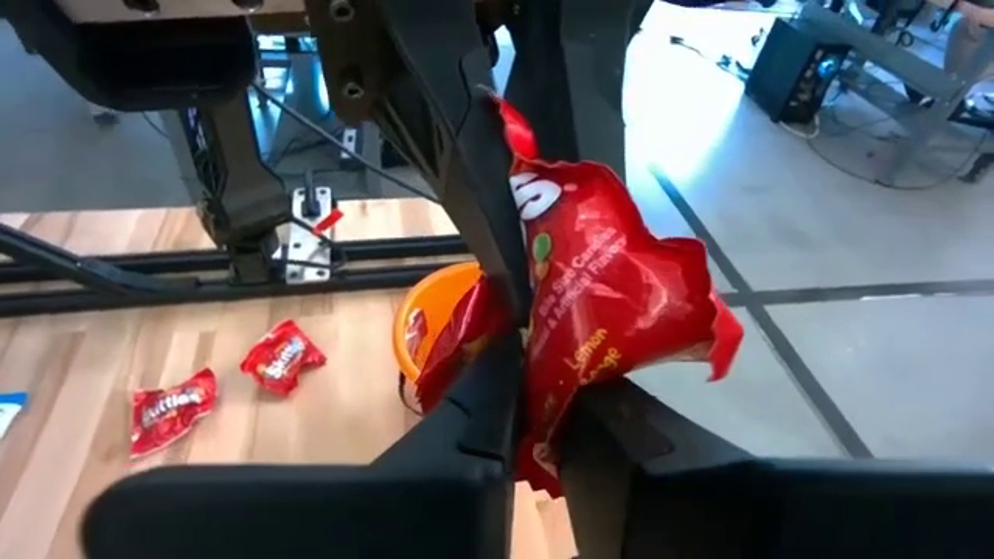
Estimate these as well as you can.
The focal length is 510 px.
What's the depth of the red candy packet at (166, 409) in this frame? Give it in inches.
About 18.5 inches
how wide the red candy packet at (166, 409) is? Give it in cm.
About 4.8 centimeters
